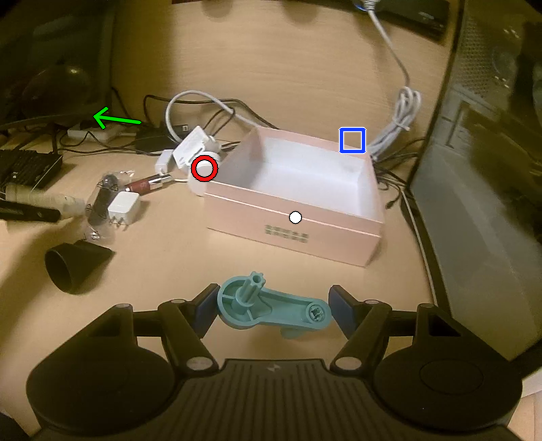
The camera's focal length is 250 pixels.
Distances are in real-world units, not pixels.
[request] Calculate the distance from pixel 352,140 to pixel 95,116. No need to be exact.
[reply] 19 inches.
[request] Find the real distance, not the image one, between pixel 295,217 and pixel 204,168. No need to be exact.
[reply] 6 inches.
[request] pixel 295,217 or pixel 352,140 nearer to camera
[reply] Pixel 295,217.
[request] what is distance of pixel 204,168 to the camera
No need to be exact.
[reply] 13 inches.
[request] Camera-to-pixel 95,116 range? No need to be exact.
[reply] 13 inches.
